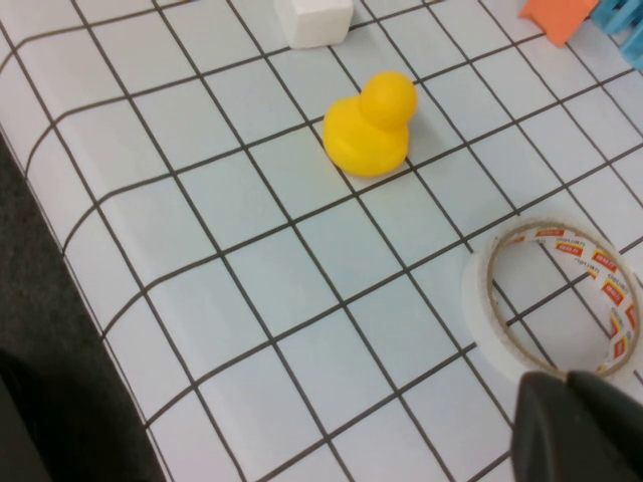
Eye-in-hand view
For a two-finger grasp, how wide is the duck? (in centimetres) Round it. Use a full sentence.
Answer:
The duck is approximately 4 cm in width.
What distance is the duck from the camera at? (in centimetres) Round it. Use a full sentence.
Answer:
The z-distance from the camera to the duck is 31 cm.
